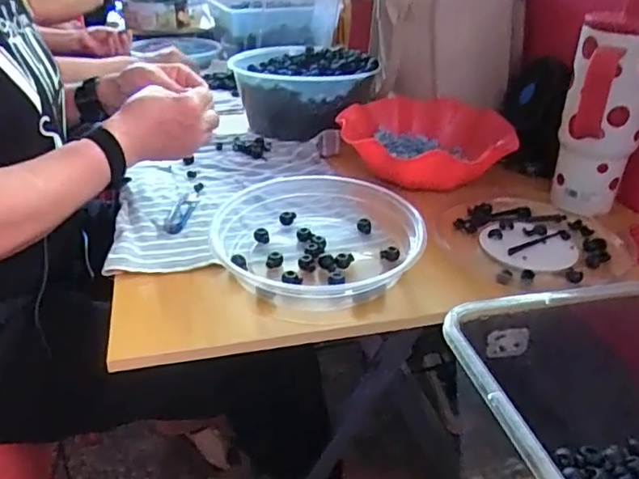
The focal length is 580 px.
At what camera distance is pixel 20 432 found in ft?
1.992

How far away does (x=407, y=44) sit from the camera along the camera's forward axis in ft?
3.419

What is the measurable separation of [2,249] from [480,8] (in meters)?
0.883

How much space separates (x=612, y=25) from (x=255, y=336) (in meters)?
0.655

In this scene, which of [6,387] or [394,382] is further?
[394,382]

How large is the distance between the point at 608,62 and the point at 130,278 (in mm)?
596

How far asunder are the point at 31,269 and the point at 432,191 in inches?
19.83

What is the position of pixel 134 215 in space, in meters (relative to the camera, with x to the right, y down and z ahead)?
(-0.213, -0.028, 0.674)

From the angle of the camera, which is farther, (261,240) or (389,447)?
(389,447)

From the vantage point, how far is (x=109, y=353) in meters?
0.464

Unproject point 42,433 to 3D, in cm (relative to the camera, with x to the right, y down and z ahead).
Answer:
(-29.1, 20.4, 61.3)

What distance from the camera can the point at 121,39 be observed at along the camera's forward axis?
1479mm

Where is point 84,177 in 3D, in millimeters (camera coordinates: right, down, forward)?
(-228, -60, 566)

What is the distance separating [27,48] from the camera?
2.186ft

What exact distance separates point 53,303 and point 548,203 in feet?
2.139

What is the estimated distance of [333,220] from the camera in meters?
0.693

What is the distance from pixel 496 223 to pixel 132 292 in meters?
0.430

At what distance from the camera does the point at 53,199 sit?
1.775ft

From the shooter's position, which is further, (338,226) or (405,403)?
(405,403)

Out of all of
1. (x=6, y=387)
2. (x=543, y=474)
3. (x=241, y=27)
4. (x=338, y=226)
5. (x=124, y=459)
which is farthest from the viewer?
(x=241, y=27)

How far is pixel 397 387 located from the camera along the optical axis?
0.803 m

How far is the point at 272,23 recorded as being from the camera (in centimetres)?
182.1

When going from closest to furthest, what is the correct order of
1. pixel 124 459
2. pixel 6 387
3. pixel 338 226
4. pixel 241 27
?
pixel 6 387
pixel 338 226
pixel 124 459
pixel 241 27
